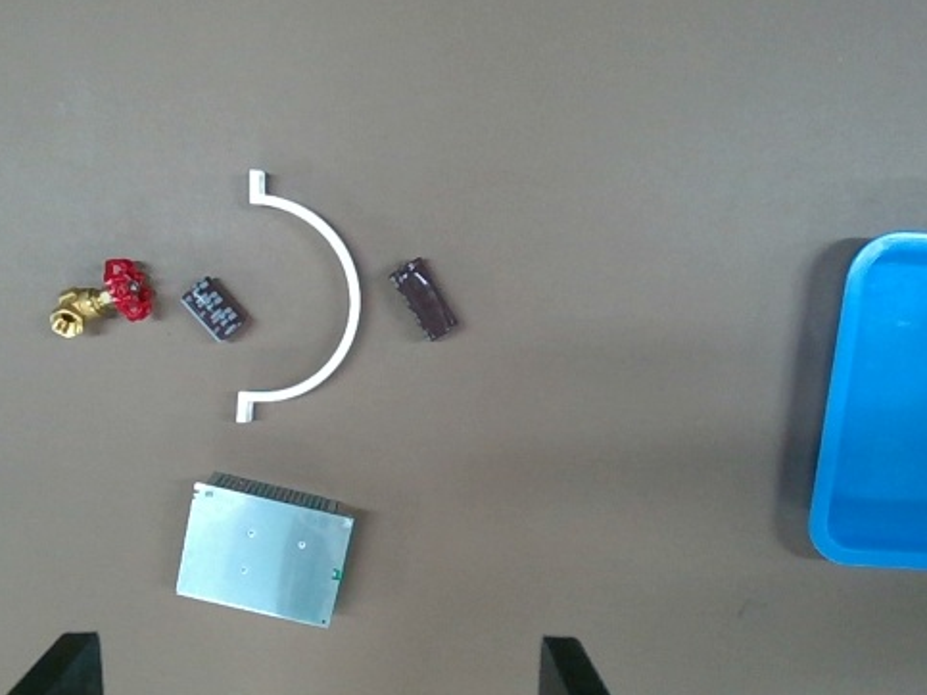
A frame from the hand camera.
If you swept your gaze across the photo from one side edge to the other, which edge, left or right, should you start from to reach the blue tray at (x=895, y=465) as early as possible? Right.
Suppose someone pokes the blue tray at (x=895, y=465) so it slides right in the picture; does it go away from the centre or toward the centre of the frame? Away from the centre.
